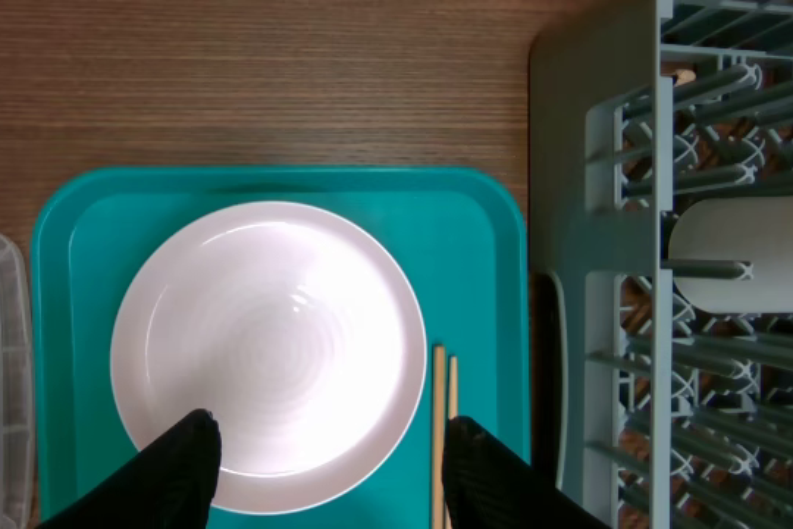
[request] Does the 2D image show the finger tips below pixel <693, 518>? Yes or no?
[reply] No.
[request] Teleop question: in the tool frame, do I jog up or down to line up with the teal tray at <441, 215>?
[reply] In the end effector's frame, the vertical direction toward the teal tray at <441, 215> is down.
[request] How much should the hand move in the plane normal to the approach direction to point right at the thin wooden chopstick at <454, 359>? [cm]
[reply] The alignment correction needed for the thin wooden chopstick at <454, 359> in the tool frame is 8.1 cm to the right and 12.3 cm down.
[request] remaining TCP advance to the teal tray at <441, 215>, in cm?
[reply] To be level with the teal tray at <441, 215>, the gripper must still advance 22.9 cm.
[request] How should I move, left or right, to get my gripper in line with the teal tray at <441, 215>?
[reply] Relative to my fingers, the teal tray at <441, 215> is on my right.
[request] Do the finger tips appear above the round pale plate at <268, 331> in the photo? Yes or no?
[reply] No.
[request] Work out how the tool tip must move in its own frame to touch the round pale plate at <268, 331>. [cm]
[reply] The hand-frame displacement from the fingertips to the round pale plate at <268, 331> is 4.0 cm to the left, 9.5 cm down and 17.8 cm forward.
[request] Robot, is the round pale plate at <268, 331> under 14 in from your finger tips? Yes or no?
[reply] yes
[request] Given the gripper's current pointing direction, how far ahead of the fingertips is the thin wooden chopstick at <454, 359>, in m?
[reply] Along the tool axis, the thin wooden chopstick at <454, 359> sits beyond the tool tip by 0.186 m.
